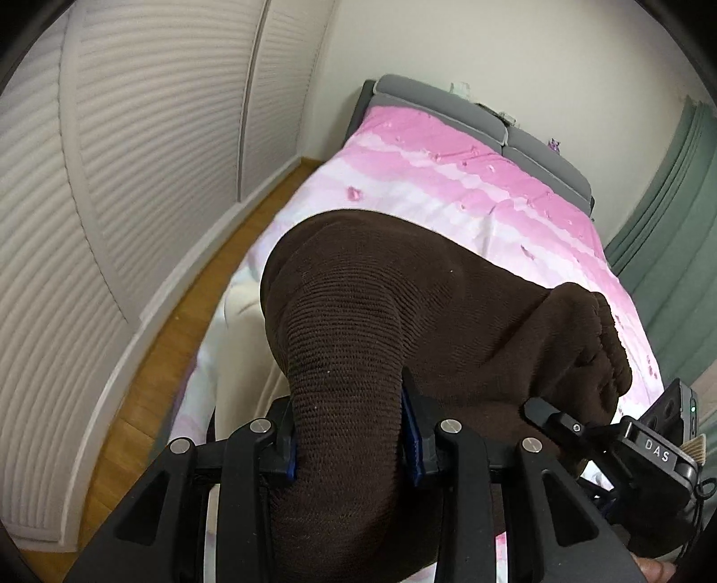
the surface at (503, 153) depth estimate: 1.36 meters
camera depth of the surface at (481, 104): 1.31 meters
the surface at (269, 150) depth estimate: 1.41 meters
the surface at (445, 117)–the surface at (481, 104) distance: 0.34 meters
camera-to-surface at (402, 475) distance: 0.08 meters
the surface at (468, 241) depth estimate: 0.63 meters
estimated depth of the surface at (445, 117): 1.32 meters
distance camera to the surface at (414, 120): 1.08 meters
